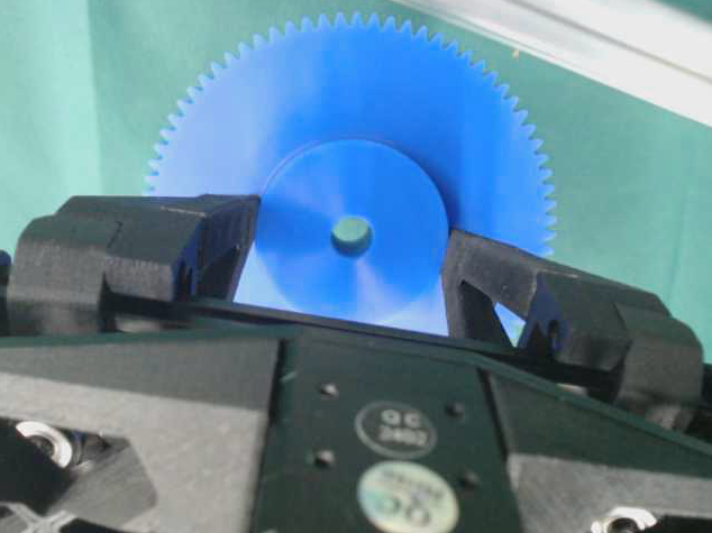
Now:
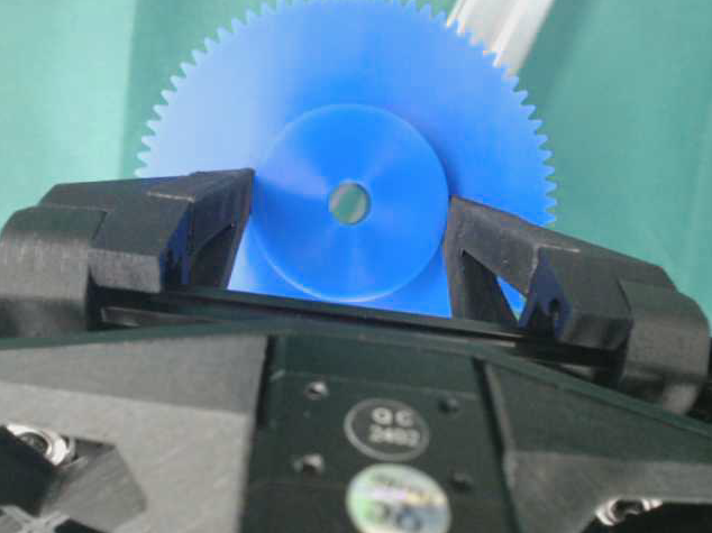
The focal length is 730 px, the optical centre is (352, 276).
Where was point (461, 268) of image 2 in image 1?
moved
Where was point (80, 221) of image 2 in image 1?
moved
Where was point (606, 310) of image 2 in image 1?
moved
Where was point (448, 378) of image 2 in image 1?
moved
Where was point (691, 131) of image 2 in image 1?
out of view
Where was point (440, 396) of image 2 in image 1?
moved
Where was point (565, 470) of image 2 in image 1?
moved
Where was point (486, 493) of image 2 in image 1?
on the gripper
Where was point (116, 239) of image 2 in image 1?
moved
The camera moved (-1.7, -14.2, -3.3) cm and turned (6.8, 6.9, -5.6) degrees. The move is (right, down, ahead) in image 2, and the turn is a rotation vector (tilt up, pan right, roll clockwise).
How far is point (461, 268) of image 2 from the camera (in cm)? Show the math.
Match in image 1: it moved, so can't triangulate
Depth by eye ≈ 17.2 cm
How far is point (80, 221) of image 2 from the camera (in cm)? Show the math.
Match in image 1: it moved, so can't triangulate
Depth by eye ≈ 12.1 cm
